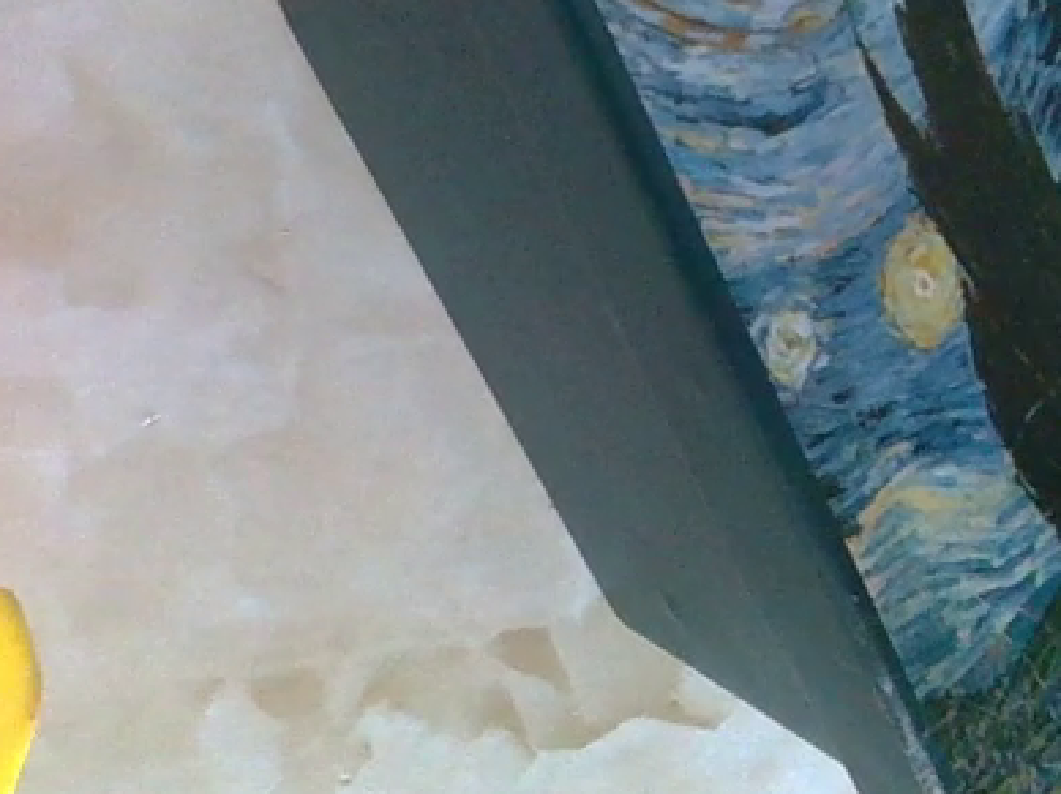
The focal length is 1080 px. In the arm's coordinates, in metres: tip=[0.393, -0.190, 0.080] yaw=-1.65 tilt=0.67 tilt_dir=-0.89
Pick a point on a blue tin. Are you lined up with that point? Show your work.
Blue tin: pixel (1013, 143)
Where the gripper would land if it went straight down: (335, 498)
Offset right in the image ≈ 0.041 m
Offset up in the image ≈ 0.045 m
Image right, in the arm's axes = (cos(yaw), sin(yaw)) = (cos(-1.65), sin(-1.65)) = (-0.079, -0.997)
Image up, in the arm's axes = (-sin(yaw), cos(yaw)) = (0.997, -0.079)
Move = offset right × image right + offset up × image up = 0.041 × (-0.079, -0.997) + 0.045 × (0.997, -0.079) = (0.042, -0.044) m
Target = tip + move = (0.393, -0.190) + (0.042, -0.044) = (0.435, -0.234) m
Distance to move = √(0.042² + (-0.044)²) = 0.061 m
Lined up (within 0.02 m)? 0.061 ≥ 0.02, so no
